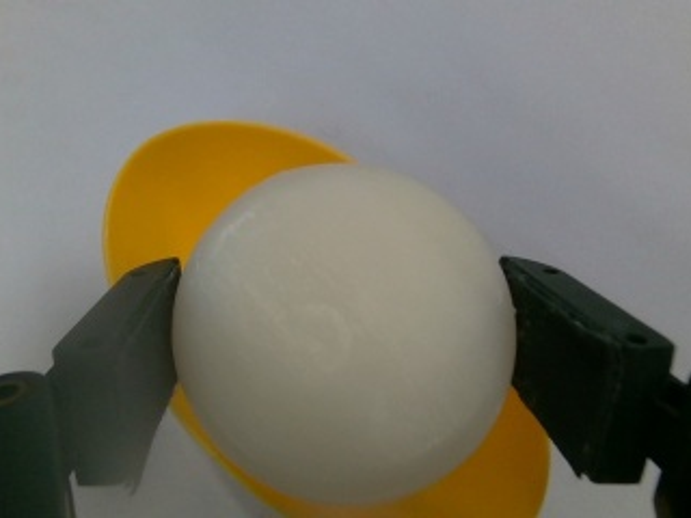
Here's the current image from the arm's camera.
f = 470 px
teleop here, will the white ball fit between the pads at 0.03 m open? -> No
